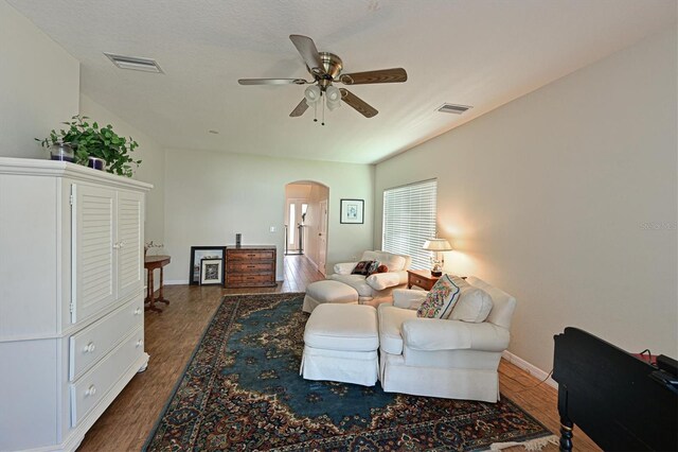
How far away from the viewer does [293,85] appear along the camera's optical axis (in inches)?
101

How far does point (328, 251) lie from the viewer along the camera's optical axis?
20.7 ft

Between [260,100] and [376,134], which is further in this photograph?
[376,134]

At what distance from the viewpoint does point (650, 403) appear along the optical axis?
0.87 meters

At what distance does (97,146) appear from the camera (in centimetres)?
186

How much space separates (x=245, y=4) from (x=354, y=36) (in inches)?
28.5

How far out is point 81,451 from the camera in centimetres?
160

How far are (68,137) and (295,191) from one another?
8157 mm

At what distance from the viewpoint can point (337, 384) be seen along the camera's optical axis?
7.49 feet

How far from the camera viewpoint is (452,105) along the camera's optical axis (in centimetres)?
297

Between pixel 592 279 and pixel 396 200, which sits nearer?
pixel 592 279

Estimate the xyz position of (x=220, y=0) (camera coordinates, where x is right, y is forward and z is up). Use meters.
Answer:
(-0.70, 1.56, 1.33)

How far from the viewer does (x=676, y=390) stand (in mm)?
808

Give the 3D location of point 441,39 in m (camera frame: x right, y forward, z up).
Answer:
(0.72, 1.86, 1.31)

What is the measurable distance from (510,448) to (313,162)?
5.53 metres

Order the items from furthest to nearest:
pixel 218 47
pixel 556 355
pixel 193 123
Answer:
1. pixel 193 123
2. pixel 218 47
3. pixel 556 355

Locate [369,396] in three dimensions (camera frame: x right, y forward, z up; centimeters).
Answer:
(25, 214, -138)

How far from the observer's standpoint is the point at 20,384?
4.61 ft

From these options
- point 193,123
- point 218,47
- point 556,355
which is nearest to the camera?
point 556,355

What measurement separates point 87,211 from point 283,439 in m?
1.88

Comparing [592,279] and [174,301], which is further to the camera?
[174,301]

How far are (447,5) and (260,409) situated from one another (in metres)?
2.97

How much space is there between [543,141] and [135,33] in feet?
11.6
